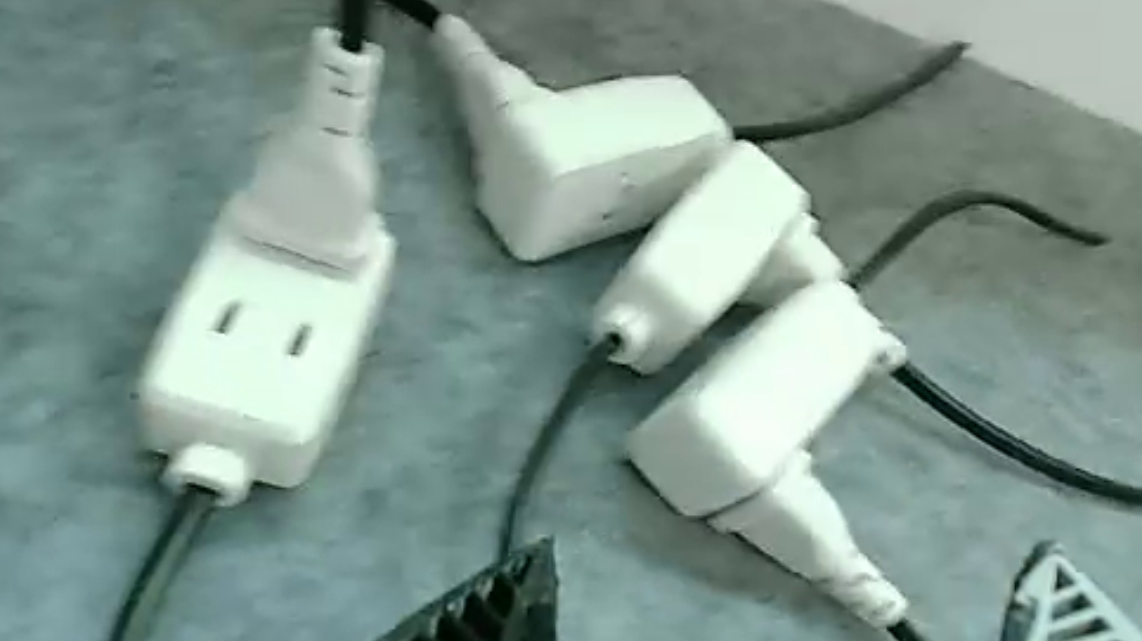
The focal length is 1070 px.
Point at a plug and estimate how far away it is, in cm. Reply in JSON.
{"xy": [582, 166], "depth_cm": 21.1}
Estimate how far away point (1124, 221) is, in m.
0.315
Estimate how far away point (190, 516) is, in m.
0.168
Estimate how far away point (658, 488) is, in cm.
20.6
